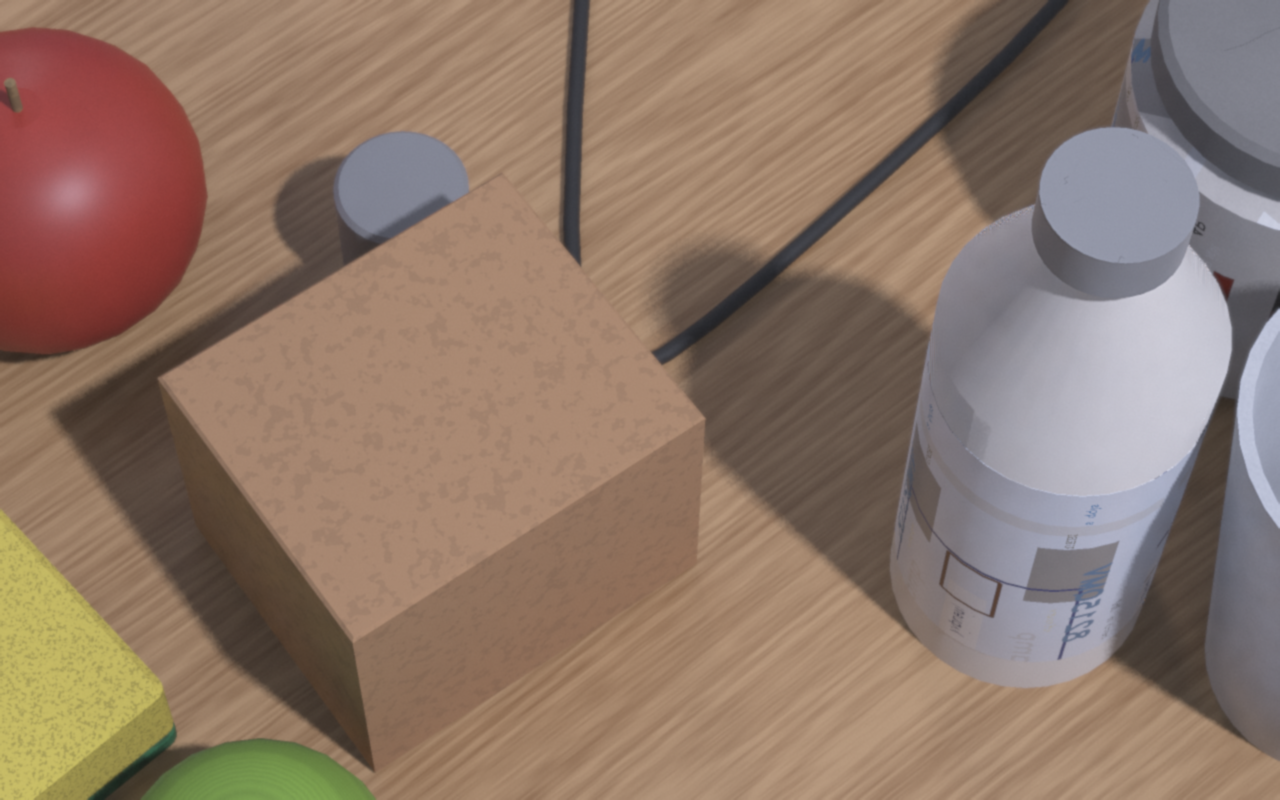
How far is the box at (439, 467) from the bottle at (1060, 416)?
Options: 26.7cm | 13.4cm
13.4cm
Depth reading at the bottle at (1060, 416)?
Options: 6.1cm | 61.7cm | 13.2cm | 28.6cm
61.7cm
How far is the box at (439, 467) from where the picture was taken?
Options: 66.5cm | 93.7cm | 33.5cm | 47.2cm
66.5cm
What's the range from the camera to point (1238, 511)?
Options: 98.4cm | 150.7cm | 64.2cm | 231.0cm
64.2cm
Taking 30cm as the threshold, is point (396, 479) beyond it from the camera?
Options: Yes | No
Yes
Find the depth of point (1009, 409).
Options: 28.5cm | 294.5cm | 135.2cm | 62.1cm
62.1cm
